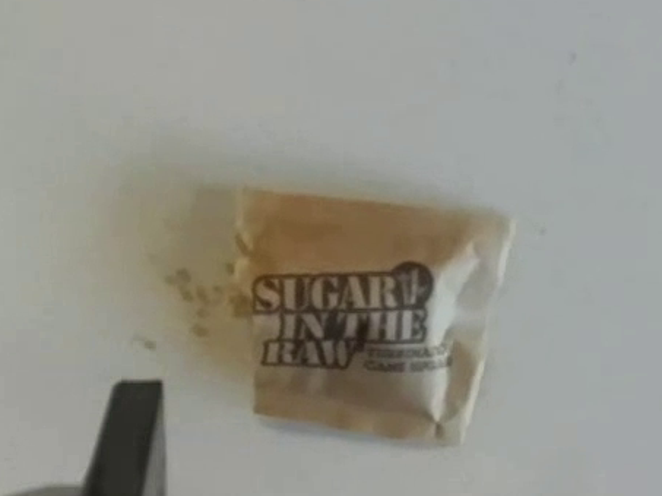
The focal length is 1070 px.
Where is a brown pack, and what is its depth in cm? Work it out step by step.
Pixel: (370, 313)
Opposite edges: (230, 306), (488, 328)
Size in pixels = √((488 - 230)² + (328 - 306)²) = 259 px
Physical size ≈ 5.3 cm
Depth = focal length · physical size / size in pixels = 1070 · 5.3 / 259 = 21.9 cm
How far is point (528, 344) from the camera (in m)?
0.221
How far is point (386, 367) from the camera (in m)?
0.215
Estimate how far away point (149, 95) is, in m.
0.213
